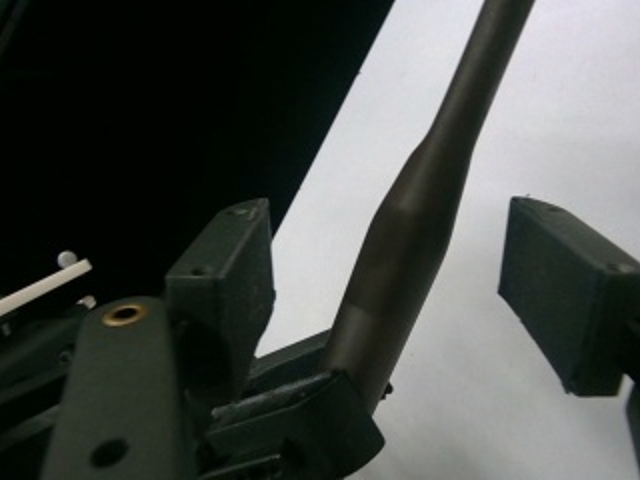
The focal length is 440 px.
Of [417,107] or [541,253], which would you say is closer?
[541,253]

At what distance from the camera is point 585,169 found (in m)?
0.188

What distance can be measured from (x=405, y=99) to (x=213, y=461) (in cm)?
28.9

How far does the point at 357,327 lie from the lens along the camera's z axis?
0.355 ft

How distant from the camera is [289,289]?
0.359 m

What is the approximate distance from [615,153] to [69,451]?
0.212 metres

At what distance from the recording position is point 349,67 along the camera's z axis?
44.63 inches

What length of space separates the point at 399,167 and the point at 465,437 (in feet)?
0.593

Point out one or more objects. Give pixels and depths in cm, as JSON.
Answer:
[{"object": "handle", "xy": [413, 235], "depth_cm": 9.9}]

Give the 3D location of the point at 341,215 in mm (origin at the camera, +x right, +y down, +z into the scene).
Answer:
(17, -20, 339)

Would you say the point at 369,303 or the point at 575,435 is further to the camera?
the point at 575,435

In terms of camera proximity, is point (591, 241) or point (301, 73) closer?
point (591, 241)

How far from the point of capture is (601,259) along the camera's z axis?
7.2 centimetres

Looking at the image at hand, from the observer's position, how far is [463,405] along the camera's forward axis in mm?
193

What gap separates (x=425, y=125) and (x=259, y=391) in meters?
0.228

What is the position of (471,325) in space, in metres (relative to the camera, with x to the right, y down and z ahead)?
(0.074, 0.041, 0.206)

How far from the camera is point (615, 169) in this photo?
176 mm

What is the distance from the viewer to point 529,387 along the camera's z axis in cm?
17.1
